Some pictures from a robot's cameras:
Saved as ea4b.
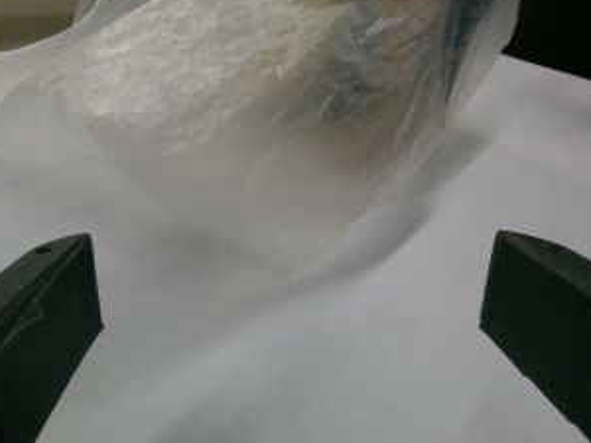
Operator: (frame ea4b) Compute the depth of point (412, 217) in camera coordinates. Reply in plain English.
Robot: The camera is 0.250 m from point (412, 217).
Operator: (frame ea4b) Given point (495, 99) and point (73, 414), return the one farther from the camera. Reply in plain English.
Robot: Looks like point (495, 99).
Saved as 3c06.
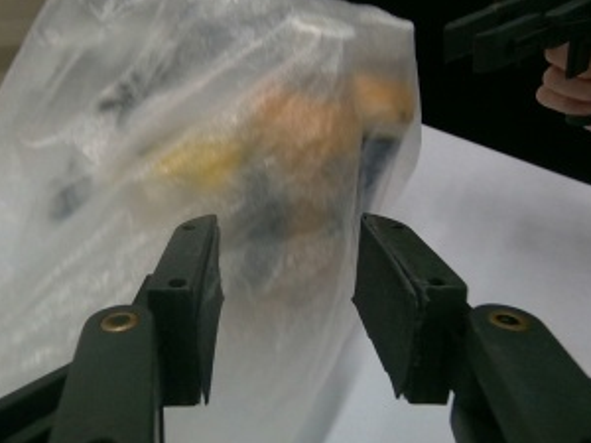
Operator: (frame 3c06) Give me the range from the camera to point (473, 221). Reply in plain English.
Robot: That's 0.402 m.
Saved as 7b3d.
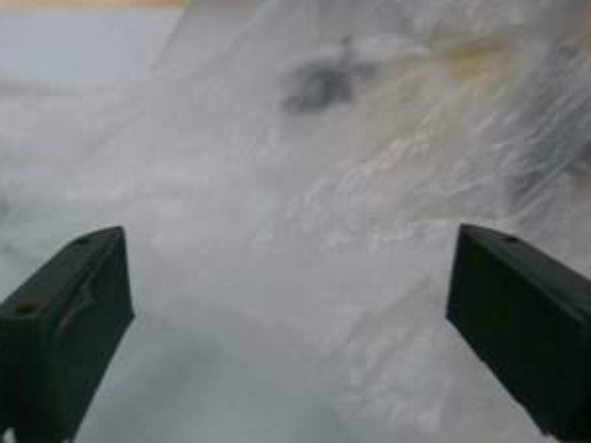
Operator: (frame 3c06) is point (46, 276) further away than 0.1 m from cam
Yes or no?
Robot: yes
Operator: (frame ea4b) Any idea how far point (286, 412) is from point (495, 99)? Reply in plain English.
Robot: They're about 0.389 m apart.
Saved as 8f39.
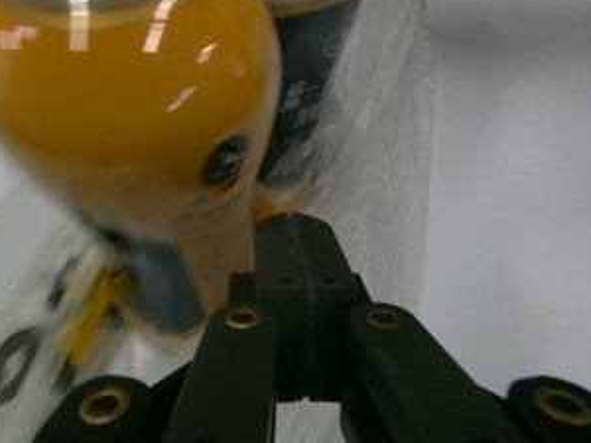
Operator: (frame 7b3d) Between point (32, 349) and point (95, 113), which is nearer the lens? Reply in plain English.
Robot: I'd say point (32, 349).
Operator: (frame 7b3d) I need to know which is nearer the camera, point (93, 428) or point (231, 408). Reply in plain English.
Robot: Point (93, 428) is closer.
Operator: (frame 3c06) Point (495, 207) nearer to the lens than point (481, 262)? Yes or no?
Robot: no
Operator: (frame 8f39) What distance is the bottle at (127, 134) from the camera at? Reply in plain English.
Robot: Approximately 0.070 m.
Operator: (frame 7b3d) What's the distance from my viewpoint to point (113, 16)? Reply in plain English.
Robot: Close to 0.291 m.
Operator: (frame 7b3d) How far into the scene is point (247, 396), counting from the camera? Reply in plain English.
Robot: 0.156 m.
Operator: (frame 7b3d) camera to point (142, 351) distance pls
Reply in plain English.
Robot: Close to 0.151 m.
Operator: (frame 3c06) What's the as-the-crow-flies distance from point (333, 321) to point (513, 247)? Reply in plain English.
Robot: Just about 0.205 m.
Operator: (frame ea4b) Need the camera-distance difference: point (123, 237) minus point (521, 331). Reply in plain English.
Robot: 0.111 m behind.
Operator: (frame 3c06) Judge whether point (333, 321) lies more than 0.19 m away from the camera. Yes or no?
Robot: yes
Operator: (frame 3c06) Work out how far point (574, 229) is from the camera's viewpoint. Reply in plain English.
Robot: It's 0.429 m away.
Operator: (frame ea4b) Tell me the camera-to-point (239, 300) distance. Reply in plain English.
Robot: Estimated at 0.179 m.
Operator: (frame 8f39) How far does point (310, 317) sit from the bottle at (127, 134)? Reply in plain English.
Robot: That's roughly 0.046 m.
